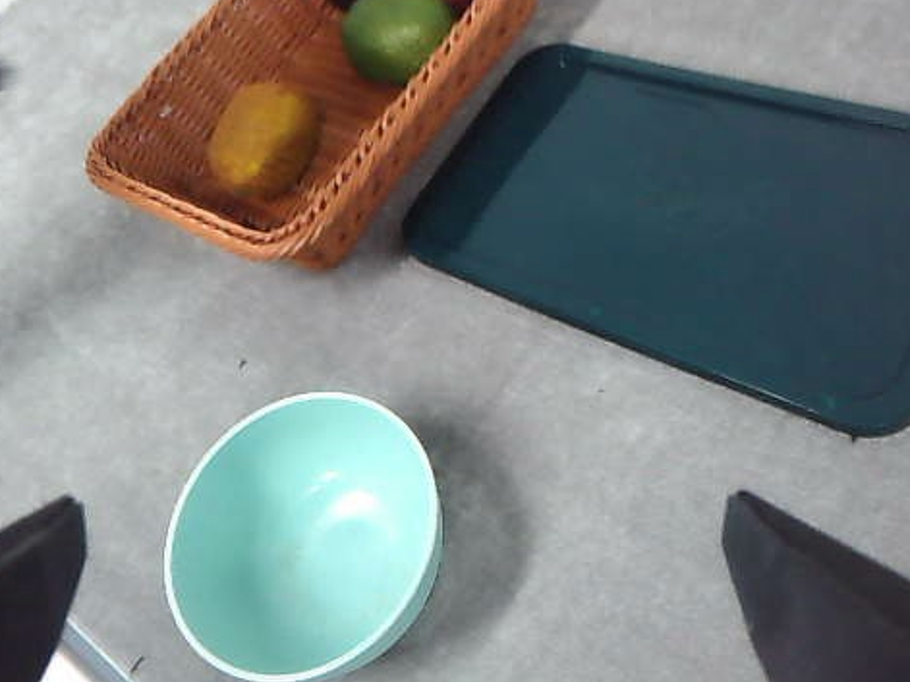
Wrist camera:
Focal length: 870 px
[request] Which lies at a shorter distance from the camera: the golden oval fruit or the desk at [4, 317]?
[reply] the golden oval fruit
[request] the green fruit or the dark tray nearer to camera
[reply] the dark tray
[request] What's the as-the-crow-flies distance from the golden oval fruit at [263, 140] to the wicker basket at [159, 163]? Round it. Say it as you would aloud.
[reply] four inches
